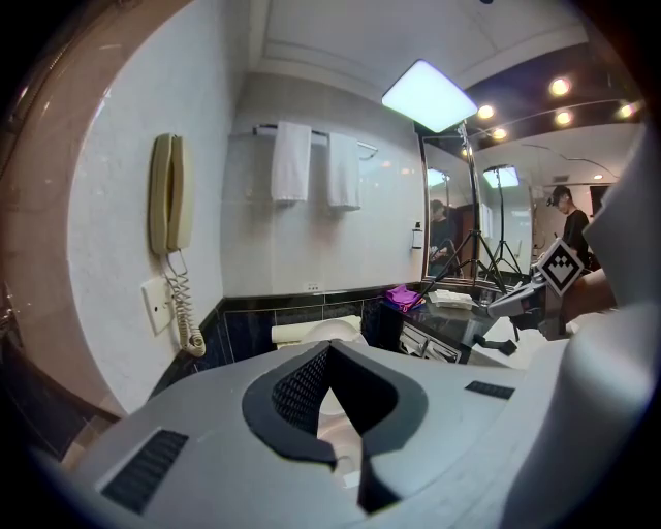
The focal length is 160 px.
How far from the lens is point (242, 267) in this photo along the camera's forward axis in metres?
0.614

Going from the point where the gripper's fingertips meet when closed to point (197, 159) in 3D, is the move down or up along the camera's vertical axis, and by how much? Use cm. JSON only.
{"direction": "up", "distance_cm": 34.1}

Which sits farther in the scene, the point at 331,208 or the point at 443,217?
the point at 443,217

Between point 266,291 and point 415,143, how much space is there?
4.427 feet

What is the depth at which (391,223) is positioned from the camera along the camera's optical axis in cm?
84.7

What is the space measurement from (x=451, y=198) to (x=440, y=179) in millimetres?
197

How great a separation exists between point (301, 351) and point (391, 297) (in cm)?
85.0

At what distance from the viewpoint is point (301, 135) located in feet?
1.783

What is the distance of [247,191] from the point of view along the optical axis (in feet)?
1.915

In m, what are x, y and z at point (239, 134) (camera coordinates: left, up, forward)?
(0.400, 0.574, 0.532)

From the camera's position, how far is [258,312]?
0.654 m

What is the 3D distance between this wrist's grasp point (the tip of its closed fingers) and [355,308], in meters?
0.757

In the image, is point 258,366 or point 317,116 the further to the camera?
point 317,116

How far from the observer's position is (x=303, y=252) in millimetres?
695

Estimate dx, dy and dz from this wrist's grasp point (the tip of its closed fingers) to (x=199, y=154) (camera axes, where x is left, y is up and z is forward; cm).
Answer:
(37.6, 36.2, 20.9)

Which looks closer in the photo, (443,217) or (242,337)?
(242,337)

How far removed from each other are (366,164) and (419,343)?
939mm

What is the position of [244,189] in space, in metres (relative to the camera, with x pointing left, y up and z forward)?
(0.352, 0.305, 0.579)

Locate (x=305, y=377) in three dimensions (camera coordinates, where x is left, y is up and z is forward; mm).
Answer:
(13, -65, 75)

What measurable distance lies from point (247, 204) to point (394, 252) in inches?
31.52

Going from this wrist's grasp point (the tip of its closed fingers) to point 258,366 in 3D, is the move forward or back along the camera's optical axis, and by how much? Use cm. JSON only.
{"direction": "back", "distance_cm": 4.0}

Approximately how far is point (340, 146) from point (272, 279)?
2.217 feet

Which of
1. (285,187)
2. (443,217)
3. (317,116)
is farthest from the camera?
(443,217)

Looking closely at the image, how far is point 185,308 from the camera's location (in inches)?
9.13

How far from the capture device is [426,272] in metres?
0.967

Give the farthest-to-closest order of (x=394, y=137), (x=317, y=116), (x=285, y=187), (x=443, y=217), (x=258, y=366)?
1. (x=443, y=217)
2. (x=394, y=137)
3. (x=317, y=116)
4. (x=285, y=187)
5. (x=258, y=366)

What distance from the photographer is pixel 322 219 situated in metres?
0.708
